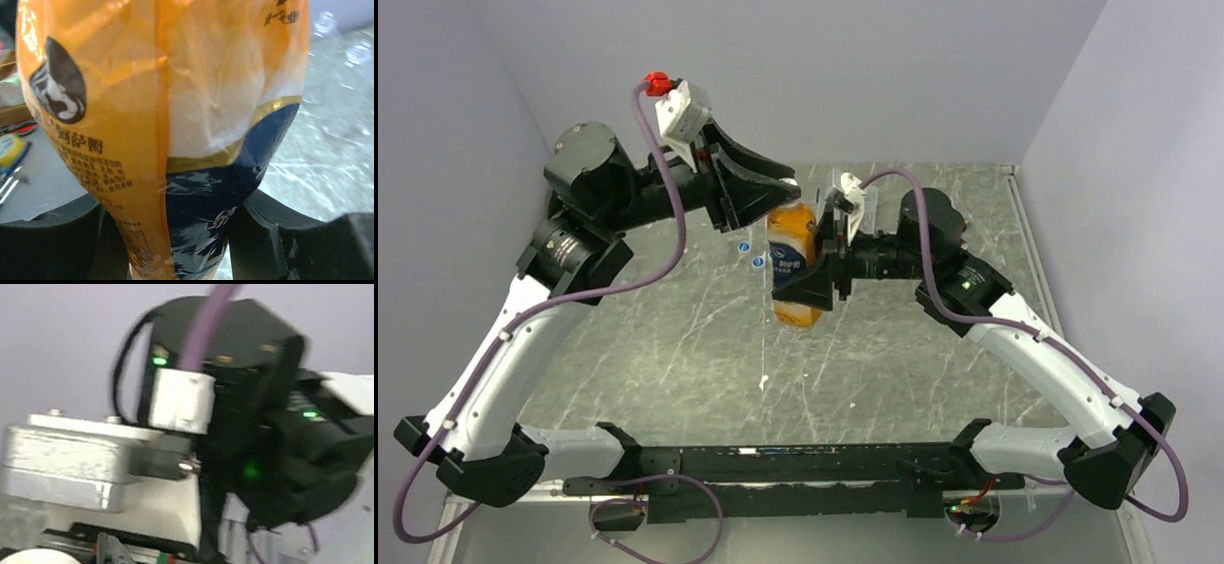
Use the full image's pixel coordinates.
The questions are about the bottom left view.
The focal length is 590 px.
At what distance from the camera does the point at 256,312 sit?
0.899ft

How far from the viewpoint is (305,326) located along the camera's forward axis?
758 mm

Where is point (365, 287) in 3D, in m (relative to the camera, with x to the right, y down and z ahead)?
(0.193, -0.151, 0.727)

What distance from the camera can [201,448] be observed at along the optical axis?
27.9 centimetres

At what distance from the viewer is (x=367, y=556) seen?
21.81 inches

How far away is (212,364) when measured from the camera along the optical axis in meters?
0.242

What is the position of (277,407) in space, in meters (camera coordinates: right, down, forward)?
(0.042, -0.007, 0.302)

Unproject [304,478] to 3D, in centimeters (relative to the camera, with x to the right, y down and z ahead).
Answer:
(5.7, 2.8, 31.2)

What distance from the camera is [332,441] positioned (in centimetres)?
31.5

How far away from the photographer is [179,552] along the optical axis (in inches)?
8.65

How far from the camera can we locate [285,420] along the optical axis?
1.018ft

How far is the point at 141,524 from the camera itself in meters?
0.218
